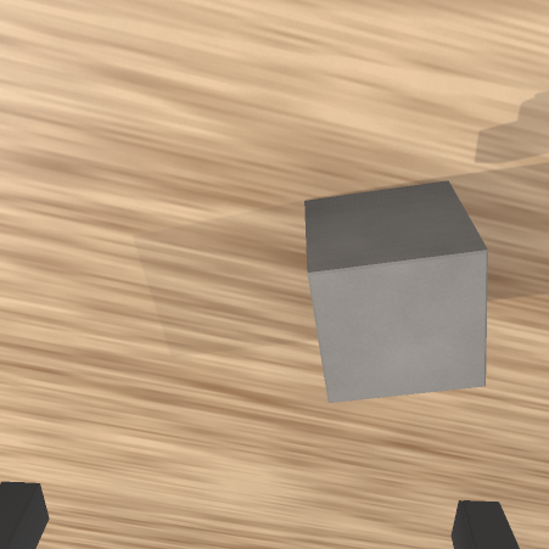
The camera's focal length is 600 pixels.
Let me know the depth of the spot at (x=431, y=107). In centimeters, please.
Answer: about 23.7 centimeters
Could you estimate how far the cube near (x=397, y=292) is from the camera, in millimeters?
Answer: about 210 millimeters
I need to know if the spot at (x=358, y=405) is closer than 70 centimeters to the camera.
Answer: yes
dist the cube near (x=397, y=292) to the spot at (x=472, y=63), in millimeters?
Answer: about 94 millimeters
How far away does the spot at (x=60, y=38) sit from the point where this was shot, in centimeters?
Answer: about 22.7 centimeters
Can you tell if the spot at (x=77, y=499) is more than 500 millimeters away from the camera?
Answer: no
